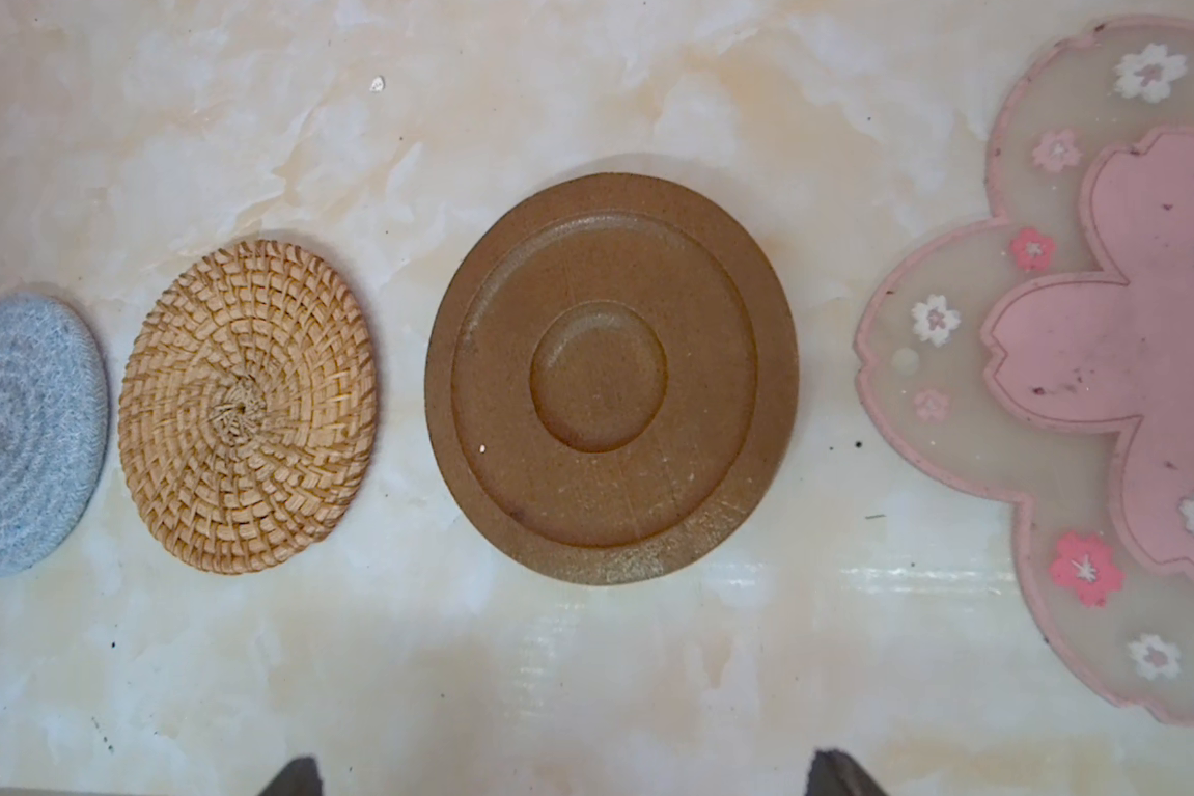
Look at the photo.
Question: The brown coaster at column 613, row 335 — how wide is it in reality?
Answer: 10.7cm

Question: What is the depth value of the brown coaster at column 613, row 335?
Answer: 19.9cm

